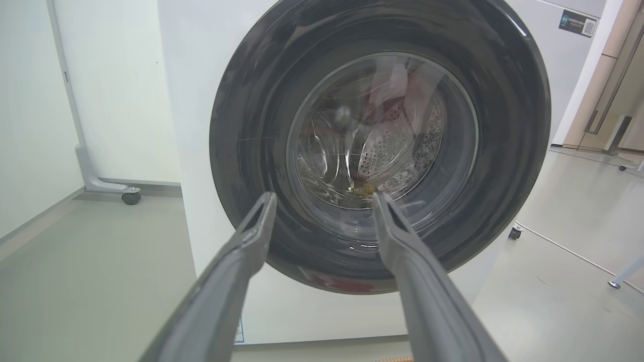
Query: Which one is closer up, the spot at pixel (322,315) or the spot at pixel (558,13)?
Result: It's the spot at pixel (558,13).
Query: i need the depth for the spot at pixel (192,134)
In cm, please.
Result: Somewhere near 32.4 cm.
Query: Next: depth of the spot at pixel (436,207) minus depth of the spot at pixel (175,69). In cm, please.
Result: Around 12.4 cm, I think.
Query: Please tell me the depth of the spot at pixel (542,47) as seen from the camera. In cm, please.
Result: Somewhere near 32.2 cm.
